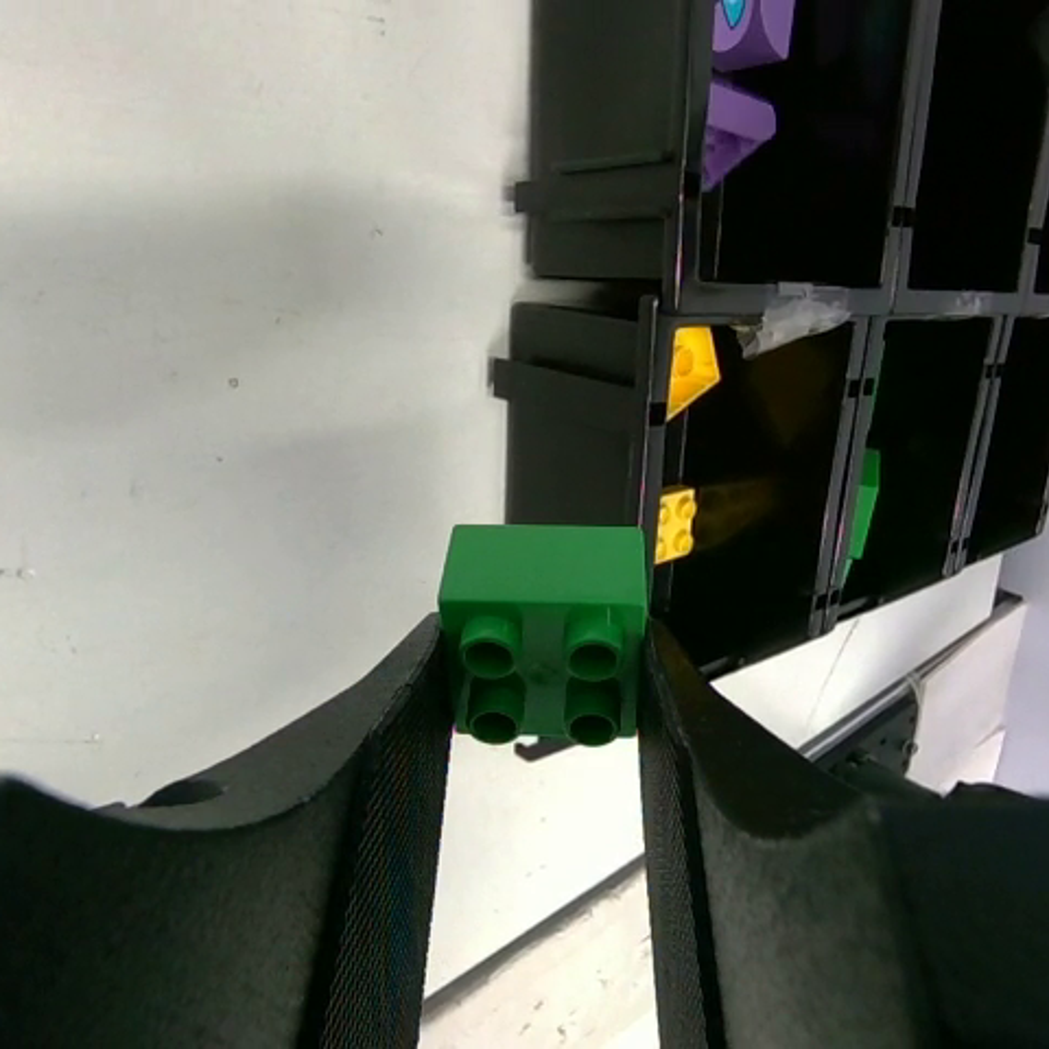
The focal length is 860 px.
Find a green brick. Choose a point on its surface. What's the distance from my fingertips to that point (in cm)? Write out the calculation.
Where the fingertips would meet: at (546, 631), depth: about 14.9 cm
Green brick: at (543, 634), depth: about 12.8 cm
Ahead = object depth - fingertip depth = 12.8 - 14.9 = -2.1 cm
Right of the fingertips: about 0.0 cm
Down from the fingertips: about -0.2 cm
Total distance = sqrt(ahead^2 + right^2 + down^2) = sqrt((-2.1)^2 + 0.0^2 + (-0.2)^2) = 2.1 cm
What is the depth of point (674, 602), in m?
0.403
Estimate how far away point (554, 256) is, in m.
0.283
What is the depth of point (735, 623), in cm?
38.7
